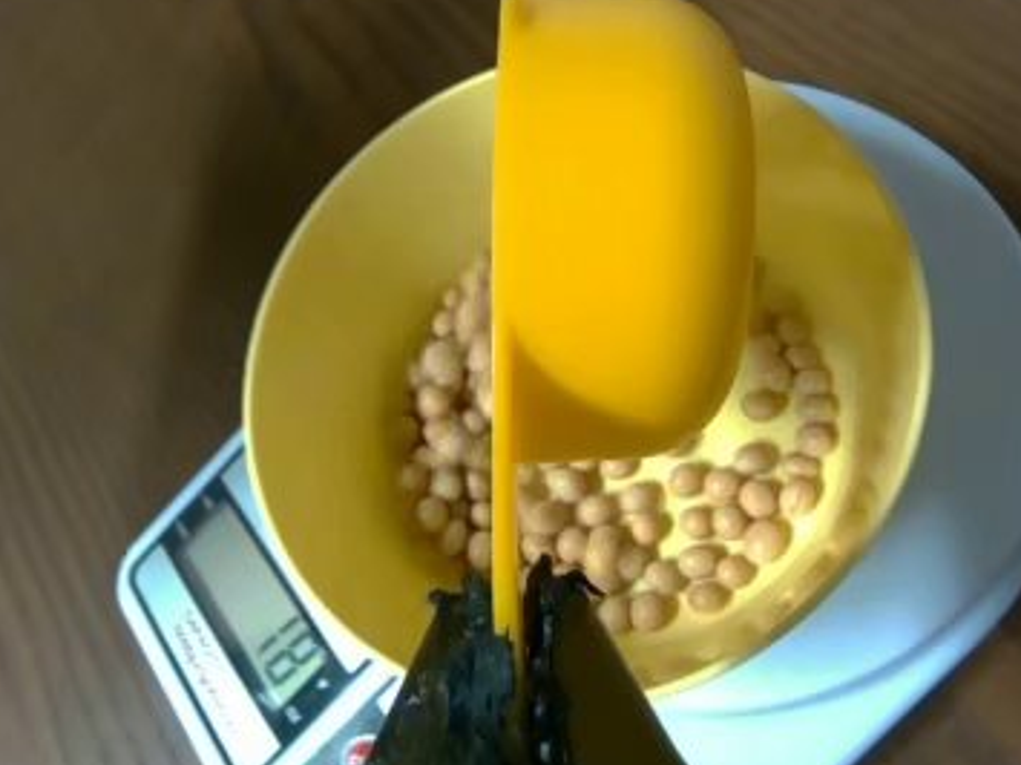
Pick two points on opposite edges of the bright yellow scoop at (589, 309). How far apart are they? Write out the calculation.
Actual size: about 2.9 cm
Edges: (493, 309), (746, 309)
Apparent size = 746 - 493 = 253 px
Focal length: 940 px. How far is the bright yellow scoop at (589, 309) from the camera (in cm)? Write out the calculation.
Distance = focal length * actual size / apparent size = 940 * 2.9 / 253 = 10.8 cm
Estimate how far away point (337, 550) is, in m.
0.168
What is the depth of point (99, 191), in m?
0.339
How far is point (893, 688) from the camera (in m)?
0.175
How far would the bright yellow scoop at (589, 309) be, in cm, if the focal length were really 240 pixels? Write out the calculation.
Distance = focal length * actual size / apparent size = 240 * 2.9 / 253 = 2.8 cm
